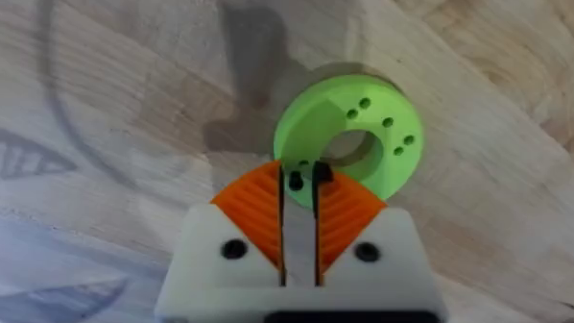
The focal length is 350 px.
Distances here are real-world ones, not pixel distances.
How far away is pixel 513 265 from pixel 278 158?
24.9cm

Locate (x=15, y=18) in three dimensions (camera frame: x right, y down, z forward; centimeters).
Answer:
(-12.4, -6.5, 16.2)

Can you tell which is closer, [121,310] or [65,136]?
[65,136]

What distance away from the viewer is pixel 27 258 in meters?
0.241

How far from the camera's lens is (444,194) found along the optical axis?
10.00 inches

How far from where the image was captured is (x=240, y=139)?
21.0 centimetres

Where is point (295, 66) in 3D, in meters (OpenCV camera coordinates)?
(0.004, -0.051, 0.189)

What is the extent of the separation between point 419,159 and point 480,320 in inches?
9.14

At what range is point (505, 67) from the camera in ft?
0.670

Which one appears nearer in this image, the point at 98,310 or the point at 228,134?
the point at 228,134

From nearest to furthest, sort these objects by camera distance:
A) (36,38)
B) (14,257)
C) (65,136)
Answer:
(36,38)
(65,136)
(14,257)

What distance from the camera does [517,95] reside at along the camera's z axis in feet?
0.707

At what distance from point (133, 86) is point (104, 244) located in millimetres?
120

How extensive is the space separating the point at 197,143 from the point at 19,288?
0.584 ft

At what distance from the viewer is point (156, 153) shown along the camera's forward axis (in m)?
0.208

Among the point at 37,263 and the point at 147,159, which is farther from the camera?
the point at 37,263

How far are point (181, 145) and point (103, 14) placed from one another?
77 millimetres

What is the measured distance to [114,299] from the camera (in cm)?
27.3

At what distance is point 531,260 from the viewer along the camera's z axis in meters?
0.311

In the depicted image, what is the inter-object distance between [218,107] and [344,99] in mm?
72

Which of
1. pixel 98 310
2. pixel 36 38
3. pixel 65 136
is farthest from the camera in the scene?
pixel 98 310

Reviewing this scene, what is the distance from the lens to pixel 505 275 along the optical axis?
0.319 metres

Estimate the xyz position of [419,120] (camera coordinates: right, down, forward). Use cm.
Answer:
(8.1, -2.5, 21.2)
